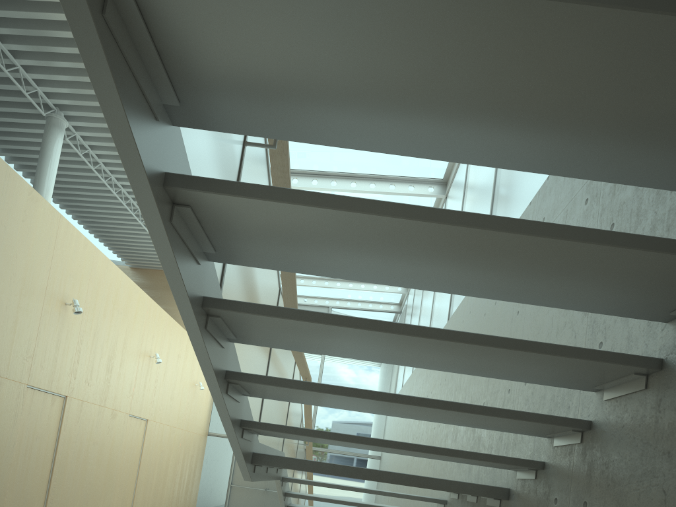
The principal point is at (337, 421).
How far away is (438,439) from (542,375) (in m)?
3.95

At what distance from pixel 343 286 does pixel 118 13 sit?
42.6 ft

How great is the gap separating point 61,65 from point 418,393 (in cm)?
582

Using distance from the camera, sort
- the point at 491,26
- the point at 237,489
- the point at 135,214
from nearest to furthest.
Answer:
the point at 491,26
the point at 135,214
the point at 237,489

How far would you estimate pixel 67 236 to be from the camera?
686cm

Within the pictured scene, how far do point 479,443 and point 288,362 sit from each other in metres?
1.63

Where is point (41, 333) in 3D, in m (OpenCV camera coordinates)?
(-3.48, -1.04, 6.59)

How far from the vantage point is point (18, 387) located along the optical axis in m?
6.29

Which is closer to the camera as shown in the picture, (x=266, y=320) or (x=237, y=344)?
(x=266, y=320)

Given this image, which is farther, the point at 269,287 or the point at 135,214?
the point at 135,214

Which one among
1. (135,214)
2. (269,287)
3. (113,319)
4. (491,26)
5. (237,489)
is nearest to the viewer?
(491,26)

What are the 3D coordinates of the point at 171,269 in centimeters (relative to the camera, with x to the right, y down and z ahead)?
(-47, -43, 158)

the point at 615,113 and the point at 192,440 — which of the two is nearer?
the point at 615,113

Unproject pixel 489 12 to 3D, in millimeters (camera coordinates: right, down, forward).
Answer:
(252, -681, 934)

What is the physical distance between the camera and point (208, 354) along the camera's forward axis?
2.01 meters

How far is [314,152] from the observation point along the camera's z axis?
8.06 m

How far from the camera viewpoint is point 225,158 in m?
1.96

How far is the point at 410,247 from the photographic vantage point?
5.01ft

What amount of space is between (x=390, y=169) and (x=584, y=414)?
7.08m

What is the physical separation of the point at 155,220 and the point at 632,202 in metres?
1.83

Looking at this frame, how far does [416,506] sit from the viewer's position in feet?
22.8

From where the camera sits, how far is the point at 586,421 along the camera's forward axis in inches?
90.0

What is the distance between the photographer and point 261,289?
9.74 ft
